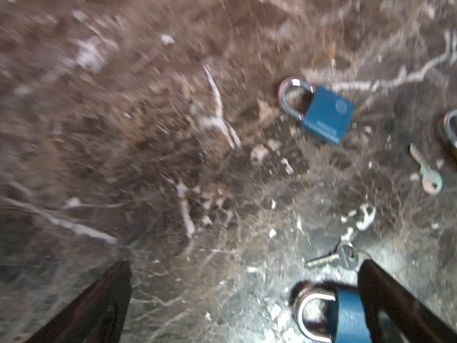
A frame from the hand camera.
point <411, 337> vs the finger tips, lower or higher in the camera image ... Lower
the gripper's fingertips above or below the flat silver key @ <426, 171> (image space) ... Below
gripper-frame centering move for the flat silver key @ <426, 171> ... Right by 16 cm / down by 3 cm
